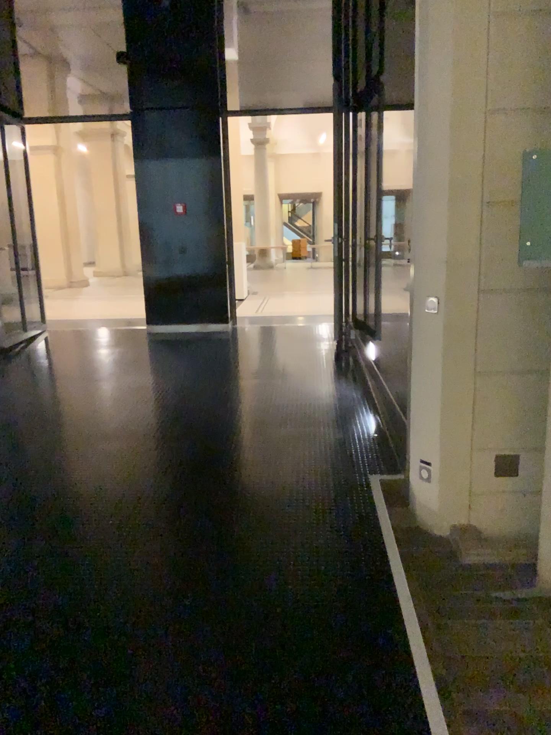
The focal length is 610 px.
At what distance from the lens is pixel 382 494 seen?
334cm

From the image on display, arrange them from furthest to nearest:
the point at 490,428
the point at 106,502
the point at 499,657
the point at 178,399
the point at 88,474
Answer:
the point at 178,399 → the point at 88,474 → the point at 106,502 → the point at 490,428 → the point at 499,657

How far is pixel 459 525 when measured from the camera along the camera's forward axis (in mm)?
3164

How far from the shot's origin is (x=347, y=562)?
270 centimetres

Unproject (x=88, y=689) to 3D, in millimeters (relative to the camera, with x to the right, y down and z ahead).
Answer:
(-623, 1074, 2037)

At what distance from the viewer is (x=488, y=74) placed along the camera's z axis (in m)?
2.73

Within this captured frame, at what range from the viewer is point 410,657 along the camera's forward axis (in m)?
2.12

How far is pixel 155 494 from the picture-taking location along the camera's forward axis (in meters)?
3.37

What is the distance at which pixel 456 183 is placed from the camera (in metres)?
2.83

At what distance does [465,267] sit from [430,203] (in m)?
0.35

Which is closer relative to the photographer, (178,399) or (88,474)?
(88,474)

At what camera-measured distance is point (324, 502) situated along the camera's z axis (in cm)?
324

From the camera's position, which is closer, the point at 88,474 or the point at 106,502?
the point at 106,502

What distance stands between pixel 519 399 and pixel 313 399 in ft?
6.44

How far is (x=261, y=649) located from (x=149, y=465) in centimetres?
174

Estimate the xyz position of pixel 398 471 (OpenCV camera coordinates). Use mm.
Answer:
(711, 614, 3570)

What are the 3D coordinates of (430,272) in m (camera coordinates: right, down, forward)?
(0.76, -0.46, 3.03)

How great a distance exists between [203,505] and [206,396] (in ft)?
5.80

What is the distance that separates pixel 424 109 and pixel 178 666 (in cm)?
258

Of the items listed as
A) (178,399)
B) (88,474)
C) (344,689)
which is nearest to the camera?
(344,689)

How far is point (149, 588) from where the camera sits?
2.56 meters

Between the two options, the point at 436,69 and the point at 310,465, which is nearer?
the point at 436,69

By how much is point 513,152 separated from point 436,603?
2028 millimetres
